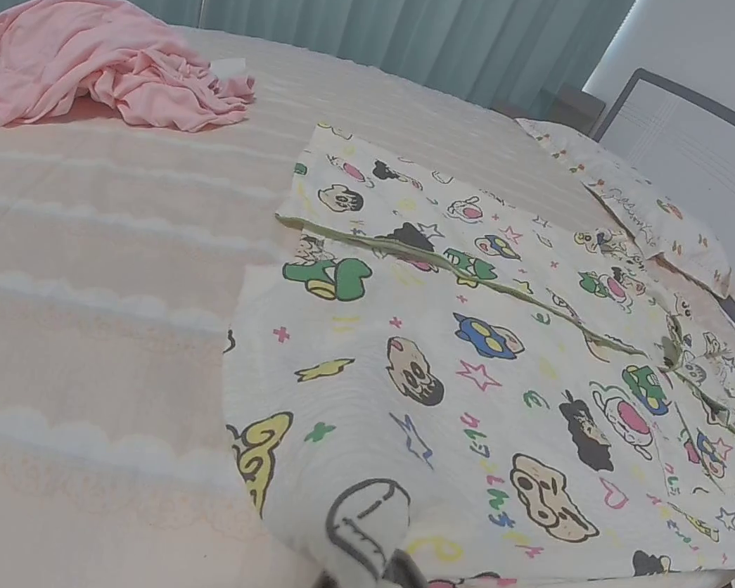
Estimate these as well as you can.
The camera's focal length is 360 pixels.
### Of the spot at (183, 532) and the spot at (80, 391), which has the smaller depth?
Looking at the spot at (183, 532) and the spot at (80, 391), what sits nearer the lens is the spot at (183, 532).

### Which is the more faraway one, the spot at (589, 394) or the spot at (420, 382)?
Comparing the spot at (420, 382) and the spot at (589, 394), the more distant object is the spot at (589, 394).

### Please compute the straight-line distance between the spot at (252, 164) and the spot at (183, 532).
The direct distance between the spot at (252, 164) and the spot at (183, 532) works out to 31.3 cm.

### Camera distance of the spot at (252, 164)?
From the viewpoint of this photo, the spot at (252, 164) is 33.6 cm away.

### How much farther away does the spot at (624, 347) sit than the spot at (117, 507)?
Along the viewing axis, the spot at (624, 347) lies beyond the spot at (117, 507) by 15.5 cm.

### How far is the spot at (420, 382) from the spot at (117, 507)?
Measured point to point, the spot at (420, 382) and the spot at (117, 507) are 13.9 cm apart.

